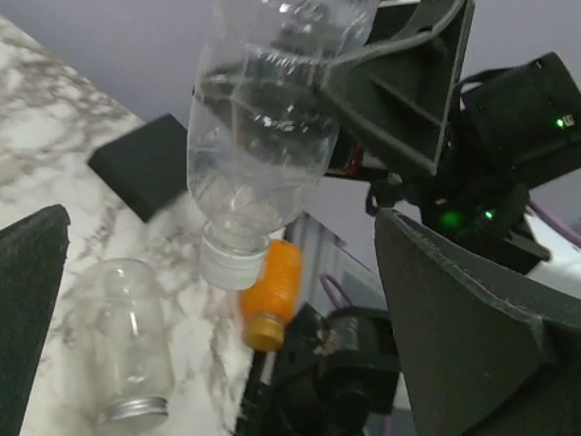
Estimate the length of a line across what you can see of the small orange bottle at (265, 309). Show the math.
Physical size ≈ 12.5 cm
Edge pixels: (257, 350), (280, 241)
Size in pixels = √((280 - 257)² + (350 - 241)²) = 111 px
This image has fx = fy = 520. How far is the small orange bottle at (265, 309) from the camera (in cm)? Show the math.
Depth = focal length × physical size / size in pixels = 520 × 12.5 / 111 = 58.6 cm
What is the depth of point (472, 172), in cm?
32.5
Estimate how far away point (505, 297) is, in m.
0.08
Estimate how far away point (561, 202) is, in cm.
67.8
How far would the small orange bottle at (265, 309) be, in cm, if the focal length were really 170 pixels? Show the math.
Depth = focal length × physical size / size in pixels = 170 × 12.5 / 111 = 19.1 cm
